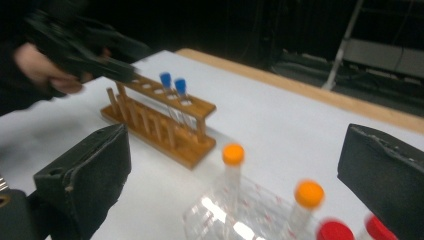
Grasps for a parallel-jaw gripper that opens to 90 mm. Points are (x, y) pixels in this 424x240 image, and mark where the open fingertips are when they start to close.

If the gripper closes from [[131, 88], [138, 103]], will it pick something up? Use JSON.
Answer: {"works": false, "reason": "misses"}

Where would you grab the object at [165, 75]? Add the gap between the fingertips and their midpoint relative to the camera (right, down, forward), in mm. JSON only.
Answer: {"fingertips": [[150, 95], [182, 86]], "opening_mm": 54, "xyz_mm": [-69, -45, 339]}

